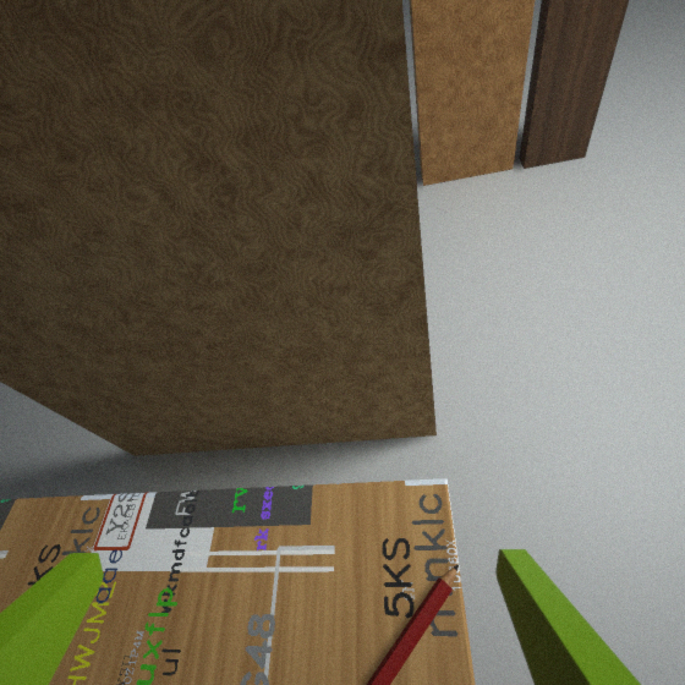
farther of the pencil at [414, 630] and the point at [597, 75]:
The point at [597, 75].
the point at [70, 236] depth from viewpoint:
20.6 inches.
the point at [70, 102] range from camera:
15.3 inches.
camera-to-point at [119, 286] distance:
23.6 inches.
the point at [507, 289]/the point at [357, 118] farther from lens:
The point at [507, 289].
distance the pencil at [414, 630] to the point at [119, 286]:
23.3 inches.
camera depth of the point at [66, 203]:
19.0 inches.
